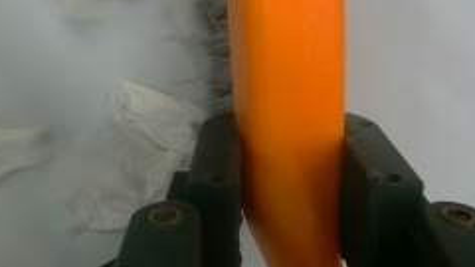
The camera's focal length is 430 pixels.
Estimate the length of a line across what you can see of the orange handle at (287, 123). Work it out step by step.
Actual size ≈ 2.2 cm
Edge pixels: (240, 127), (343, 120)
Apparent size = √((343 − 240)² + (127 − 120)²) = 103 px
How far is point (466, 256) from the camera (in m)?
0.061
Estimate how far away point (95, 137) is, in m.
0.152
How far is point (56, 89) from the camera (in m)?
0.151
